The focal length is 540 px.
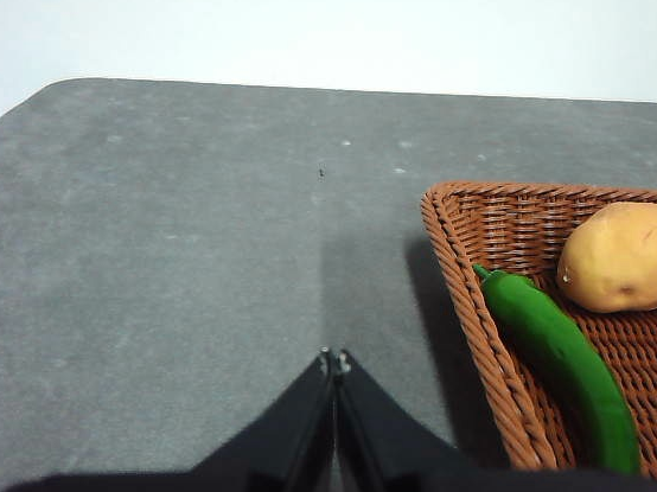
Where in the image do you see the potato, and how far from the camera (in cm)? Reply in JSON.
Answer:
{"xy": [630, 256], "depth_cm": 29.2}

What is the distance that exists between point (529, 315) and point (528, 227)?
103 millimetres

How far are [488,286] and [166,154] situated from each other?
345mm

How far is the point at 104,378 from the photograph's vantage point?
27.8cm

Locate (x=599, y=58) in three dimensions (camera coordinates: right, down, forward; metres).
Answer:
(0.366, -0.253, 0.733)

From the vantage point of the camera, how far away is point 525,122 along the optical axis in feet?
2.173

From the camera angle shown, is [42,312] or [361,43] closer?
[42,312]

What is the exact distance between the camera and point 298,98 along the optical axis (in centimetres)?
69.5

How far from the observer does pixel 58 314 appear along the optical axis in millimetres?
317

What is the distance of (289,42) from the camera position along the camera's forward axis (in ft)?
2.307

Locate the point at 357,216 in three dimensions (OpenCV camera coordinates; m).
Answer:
(0.024, -0.024, 0.441)

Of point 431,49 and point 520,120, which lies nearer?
point 520,120

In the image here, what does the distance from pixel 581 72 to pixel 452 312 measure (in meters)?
0.558

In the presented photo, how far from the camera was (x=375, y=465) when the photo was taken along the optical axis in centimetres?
8.0

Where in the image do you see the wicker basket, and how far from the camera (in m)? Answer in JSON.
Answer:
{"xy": [477, 312], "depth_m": 0.249}

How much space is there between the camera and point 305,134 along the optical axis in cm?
58.9

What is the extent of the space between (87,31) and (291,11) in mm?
255

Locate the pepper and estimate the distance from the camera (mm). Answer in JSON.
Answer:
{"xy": [559, 359], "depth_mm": 254}

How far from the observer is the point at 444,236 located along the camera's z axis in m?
0.297

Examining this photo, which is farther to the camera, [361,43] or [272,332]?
[361,43]
